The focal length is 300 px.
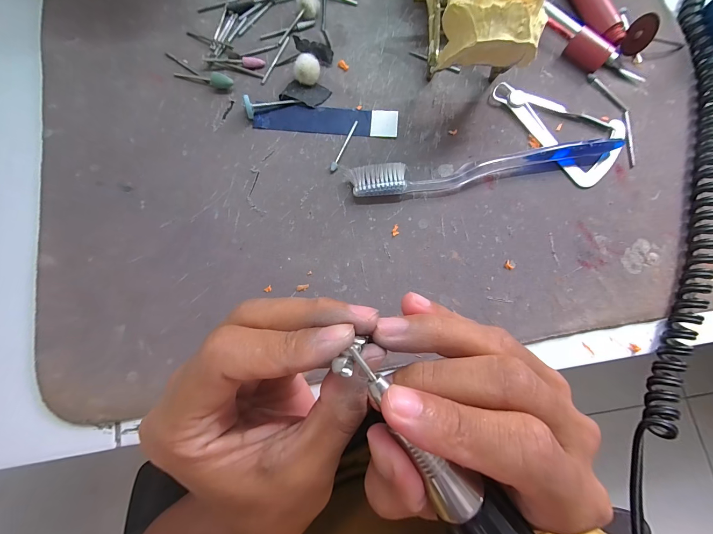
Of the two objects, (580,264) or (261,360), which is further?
(580,264)

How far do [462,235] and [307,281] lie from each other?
10.9 cm

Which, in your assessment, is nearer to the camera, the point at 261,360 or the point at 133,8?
the point at 261,360

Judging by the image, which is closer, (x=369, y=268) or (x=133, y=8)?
(x=369, y=268)

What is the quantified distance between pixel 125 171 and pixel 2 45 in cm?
16.6

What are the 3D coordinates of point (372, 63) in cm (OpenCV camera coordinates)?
(1.3, -15.6, 22.9)

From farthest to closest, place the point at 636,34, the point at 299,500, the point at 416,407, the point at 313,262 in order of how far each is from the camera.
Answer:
the point at 636,34
the point at 313,262
the point at 299,500
the point at 416,407

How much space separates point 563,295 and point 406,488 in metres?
0.166

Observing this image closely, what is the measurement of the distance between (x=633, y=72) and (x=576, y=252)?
0.514 ft

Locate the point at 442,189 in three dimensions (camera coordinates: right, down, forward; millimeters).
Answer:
(60, -54, 210)

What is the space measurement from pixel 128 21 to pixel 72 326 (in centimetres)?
23.1

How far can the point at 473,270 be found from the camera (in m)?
0.200

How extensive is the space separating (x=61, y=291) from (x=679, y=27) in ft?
1.605

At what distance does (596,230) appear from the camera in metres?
0.207

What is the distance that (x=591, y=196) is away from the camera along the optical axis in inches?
8.32

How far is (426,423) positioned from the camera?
0.295 ft

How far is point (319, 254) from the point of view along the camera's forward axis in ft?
0.655

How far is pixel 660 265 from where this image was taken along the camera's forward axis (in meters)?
0.203

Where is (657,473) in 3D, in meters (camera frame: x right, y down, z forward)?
(0.935, 0.640, 0.931)

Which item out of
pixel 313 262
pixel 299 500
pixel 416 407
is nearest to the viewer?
pixel 416 407

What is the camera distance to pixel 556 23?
0.745 feet

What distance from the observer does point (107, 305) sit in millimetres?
189

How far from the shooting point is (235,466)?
11.2 cm
